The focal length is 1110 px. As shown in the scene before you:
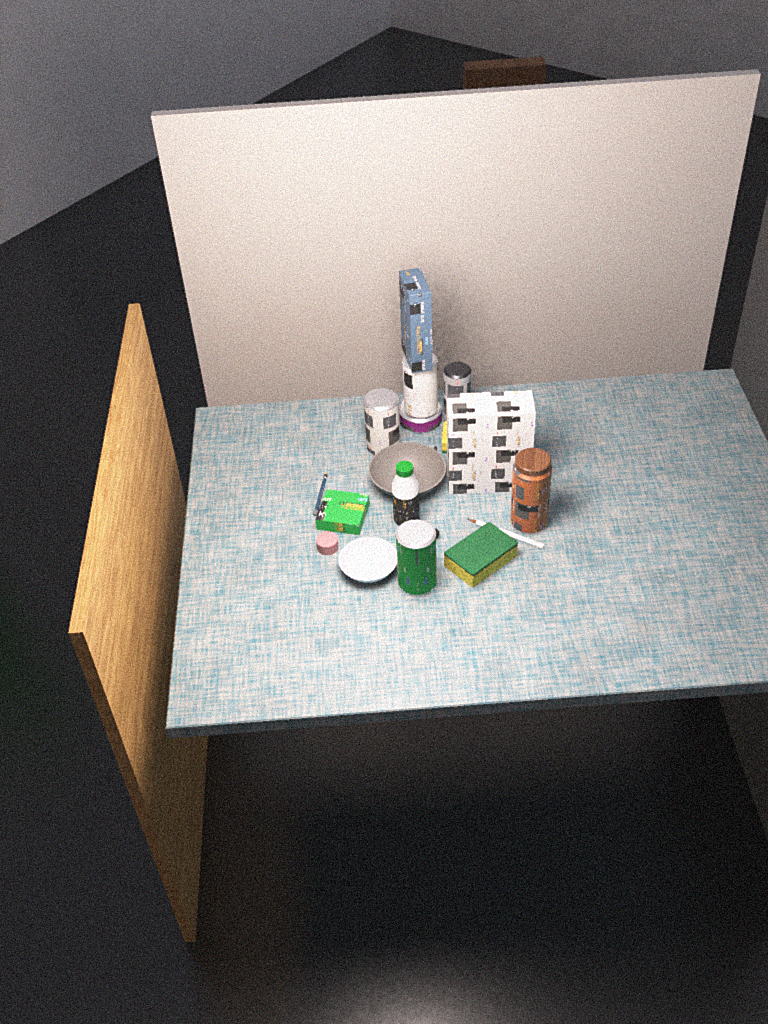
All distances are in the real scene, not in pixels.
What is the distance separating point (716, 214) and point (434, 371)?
698 mm

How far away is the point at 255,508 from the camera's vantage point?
2.046 metres

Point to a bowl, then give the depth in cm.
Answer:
(368, 559), 193.5 cm

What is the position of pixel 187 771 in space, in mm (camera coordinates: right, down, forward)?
(-396, 523, 2237)

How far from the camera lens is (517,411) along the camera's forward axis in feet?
6.302

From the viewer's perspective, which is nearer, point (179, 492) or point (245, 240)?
point (245, 240)

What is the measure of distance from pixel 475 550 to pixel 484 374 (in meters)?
0.725

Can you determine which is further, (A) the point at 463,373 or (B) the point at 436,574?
(A) the point at 463,373

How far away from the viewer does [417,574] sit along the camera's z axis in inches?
72.23

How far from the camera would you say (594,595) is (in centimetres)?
185.9

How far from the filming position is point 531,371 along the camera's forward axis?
2.514 meters

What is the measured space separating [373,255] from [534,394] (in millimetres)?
437

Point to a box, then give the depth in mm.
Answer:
[342, 512], 1990 mm

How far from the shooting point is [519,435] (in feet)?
6.407

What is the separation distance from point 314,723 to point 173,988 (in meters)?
0.764

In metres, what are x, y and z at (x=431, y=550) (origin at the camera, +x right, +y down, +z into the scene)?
(0.077, 0.063, 1.811)

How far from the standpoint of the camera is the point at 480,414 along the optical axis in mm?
1919

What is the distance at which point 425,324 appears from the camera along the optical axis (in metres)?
1.990

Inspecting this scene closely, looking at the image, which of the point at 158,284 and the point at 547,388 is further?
the point at 158,284
